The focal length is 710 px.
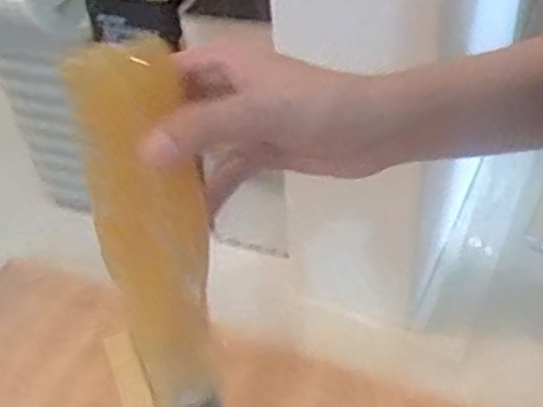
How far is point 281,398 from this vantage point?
538 mm

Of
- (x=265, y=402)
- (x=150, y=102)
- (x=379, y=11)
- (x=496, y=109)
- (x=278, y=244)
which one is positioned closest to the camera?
(x=150, y=102)

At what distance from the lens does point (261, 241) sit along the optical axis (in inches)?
26.15

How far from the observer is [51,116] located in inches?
25.78

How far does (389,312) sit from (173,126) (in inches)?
13.63

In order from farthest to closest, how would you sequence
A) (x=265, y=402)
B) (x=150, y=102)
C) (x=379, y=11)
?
(x=265, y=402) → (x=379, y=11) → (x=150, y=102)

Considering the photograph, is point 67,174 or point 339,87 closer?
point 339,87

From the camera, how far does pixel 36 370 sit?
0.57 metres

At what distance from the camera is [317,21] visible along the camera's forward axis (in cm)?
44.5

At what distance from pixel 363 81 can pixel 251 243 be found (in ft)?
1.18

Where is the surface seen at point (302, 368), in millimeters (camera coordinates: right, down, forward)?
(25, 132, 573)

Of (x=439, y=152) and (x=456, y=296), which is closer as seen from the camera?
(x=439, y=152)

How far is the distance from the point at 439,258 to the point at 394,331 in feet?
0.32

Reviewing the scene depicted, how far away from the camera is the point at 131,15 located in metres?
0.55

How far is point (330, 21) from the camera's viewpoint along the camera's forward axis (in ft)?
1.46

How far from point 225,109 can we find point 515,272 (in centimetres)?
42.7

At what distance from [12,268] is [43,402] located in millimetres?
143

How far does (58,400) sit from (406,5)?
384 mm

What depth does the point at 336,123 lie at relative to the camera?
12.41 inches

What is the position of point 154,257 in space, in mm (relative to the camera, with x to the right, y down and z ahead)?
(-53, 25, 326)

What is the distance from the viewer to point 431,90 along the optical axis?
0.32 m

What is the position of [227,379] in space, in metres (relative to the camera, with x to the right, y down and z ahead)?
(-0.034, 0.136, 0.555)

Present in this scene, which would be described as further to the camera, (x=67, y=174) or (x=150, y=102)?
(x=67, y=174)
